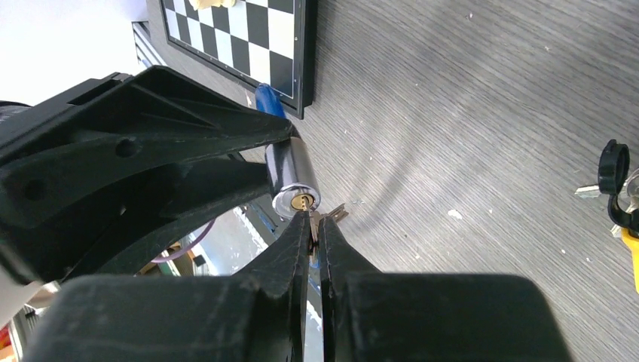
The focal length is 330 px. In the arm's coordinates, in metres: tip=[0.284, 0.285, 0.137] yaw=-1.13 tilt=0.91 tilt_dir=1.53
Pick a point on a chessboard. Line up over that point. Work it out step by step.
Chessboard: pixel (252, 39)
Where the gripper would land: (453, 149)
Gap right in the image: about -0.208 m
Gap up in the image: about 0.055 m
Image right, in the arm's axes = (cos(yaw), sin(yaw)) = (cos(-1.13), sin(-1.13)) = (0.427, -0.904)
Image up, in the arm's axes = (-sin(yaw), cos(yaw)) = (0.904, 0.427)
Move = gap right * image right + gap up * image up = -0.208 * (0.427, -0.904) + 0.055 * (0.904, 0.427) = (-0.039, 0.212) m
Goal = tip + move = (0.284, 0.285) + (-0.039, 0.212) = (0.245, 0.497) m
Distance to move = sqrt((-0.039)^2 + 0.212^2) = 0.216 m
Lined up before the move (within 0.02 m)? 0.216 >= 0.02, so no
